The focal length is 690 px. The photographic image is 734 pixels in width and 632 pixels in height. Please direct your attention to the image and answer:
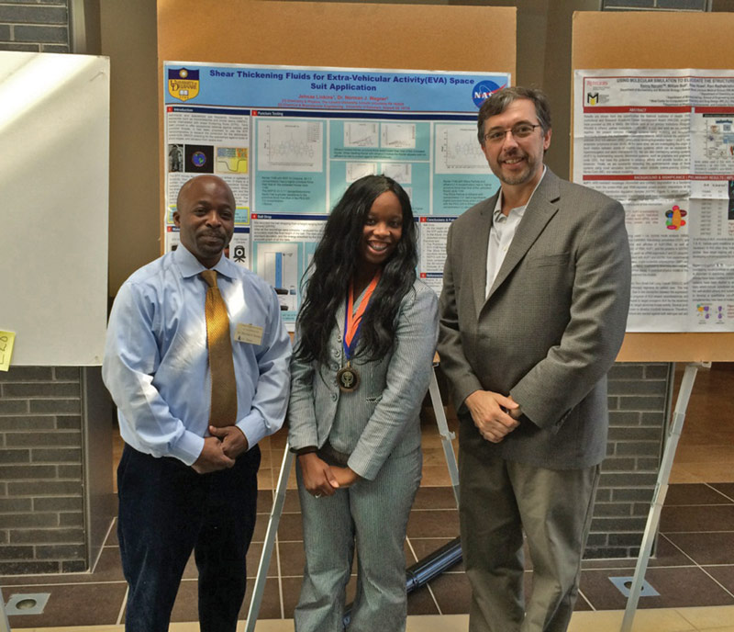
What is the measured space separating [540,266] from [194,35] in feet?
4.52

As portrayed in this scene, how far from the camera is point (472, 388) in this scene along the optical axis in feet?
6.13

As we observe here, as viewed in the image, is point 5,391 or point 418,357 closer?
point 418,357

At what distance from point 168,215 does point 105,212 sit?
0.24 meters

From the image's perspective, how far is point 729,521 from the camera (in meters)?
3.59

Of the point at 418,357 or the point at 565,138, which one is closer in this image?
the point at 418,357

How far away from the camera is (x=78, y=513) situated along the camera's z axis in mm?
2918

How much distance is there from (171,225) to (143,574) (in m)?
1.11

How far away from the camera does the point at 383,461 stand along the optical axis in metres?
1.74

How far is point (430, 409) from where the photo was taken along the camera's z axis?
5562 mm

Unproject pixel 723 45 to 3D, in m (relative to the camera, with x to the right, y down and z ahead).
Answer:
(1.24, -0.94, 2.42)

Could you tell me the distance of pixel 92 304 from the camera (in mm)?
2342

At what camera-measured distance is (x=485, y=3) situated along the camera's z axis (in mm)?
5367

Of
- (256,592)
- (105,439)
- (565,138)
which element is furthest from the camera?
(565,138)

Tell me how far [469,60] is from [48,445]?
2244 mm

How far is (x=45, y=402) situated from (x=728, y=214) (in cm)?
273

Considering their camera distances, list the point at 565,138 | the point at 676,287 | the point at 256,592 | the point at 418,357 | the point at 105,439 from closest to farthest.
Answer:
1. the point at 418,357
2. the point at 256,592
3. the point at 676,287
4. the point at 105,439
5. the point at 565,138

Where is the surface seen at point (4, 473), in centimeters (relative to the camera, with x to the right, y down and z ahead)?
(-150, 65, 288)

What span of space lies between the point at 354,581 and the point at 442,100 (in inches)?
77.1

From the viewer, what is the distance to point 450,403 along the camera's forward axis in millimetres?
5508

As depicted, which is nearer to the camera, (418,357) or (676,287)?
(418,357)

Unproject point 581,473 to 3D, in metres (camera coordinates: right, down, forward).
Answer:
(0.56, 0.41, 1.82)

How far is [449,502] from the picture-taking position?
3848 millimetres
